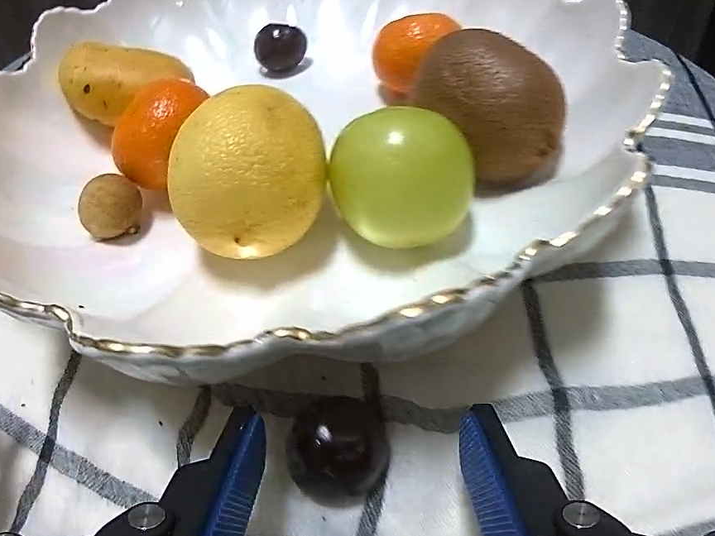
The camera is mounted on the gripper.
Starting at the kiwi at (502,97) in the picture, which direction, right or left, leads horizontally to the dark purple round fruit at (337,447)? Answer: left
If only the left half of the picture were kept, would the kiwi be cropped out? Answer: yes
Sorting by position in the frame with the highest in the image listed first, which of the kiwi or the dark purple round fruit at (337,447) comes first? Answer: the kiwi
